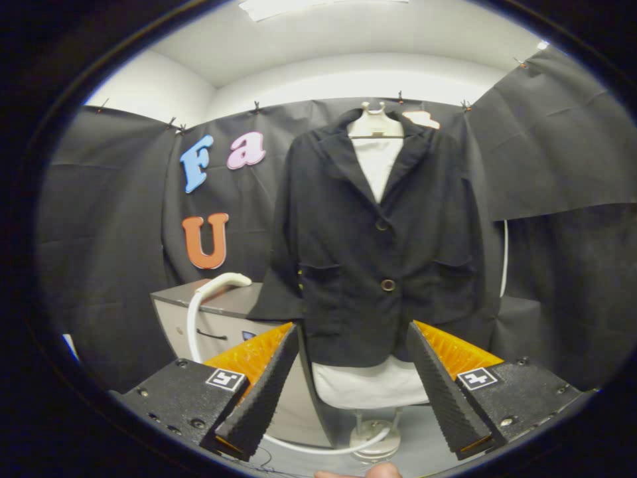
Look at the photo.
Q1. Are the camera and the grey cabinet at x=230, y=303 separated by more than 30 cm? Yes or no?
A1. Yes

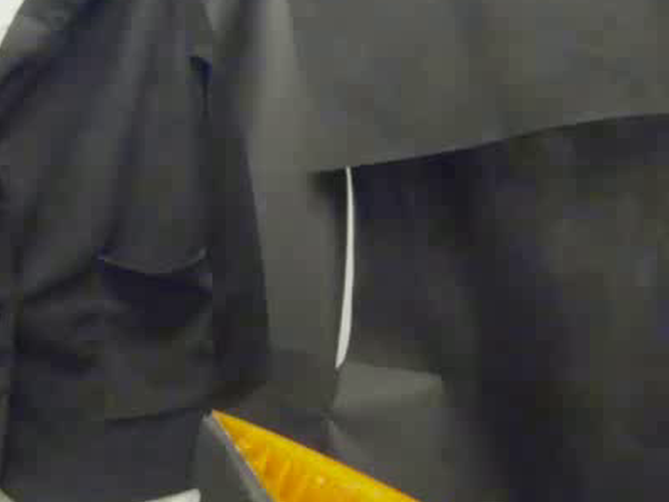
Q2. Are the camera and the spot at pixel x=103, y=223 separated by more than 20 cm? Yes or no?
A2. Yes

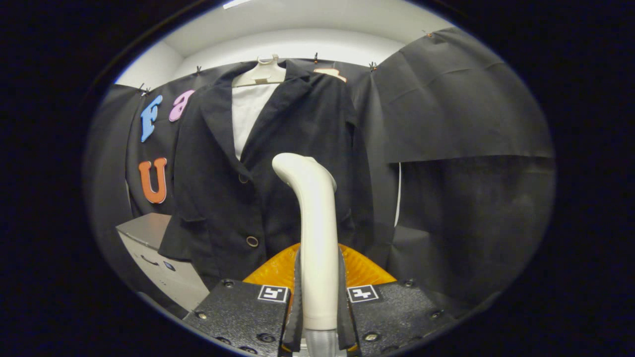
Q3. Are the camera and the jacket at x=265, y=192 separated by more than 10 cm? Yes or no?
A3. Yes

